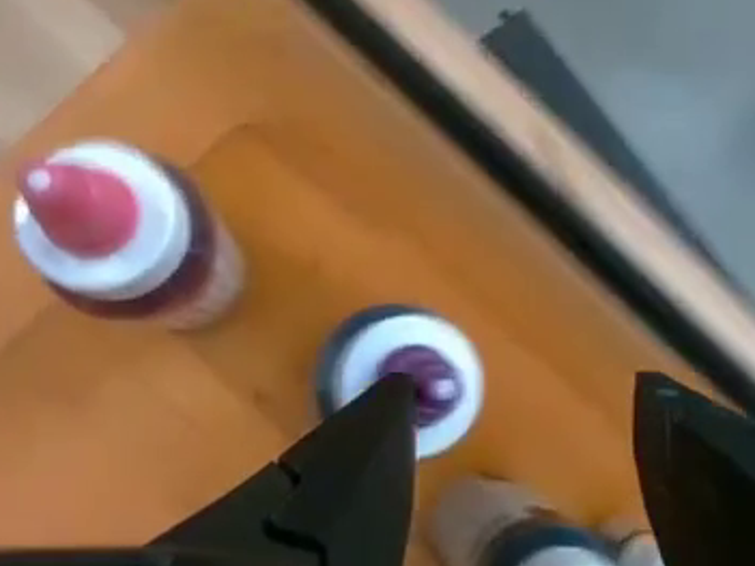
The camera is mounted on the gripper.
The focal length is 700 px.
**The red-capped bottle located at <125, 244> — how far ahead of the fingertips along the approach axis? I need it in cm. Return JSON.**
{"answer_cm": 1.9}

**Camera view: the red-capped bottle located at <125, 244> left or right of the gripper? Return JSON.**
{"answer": "left"}

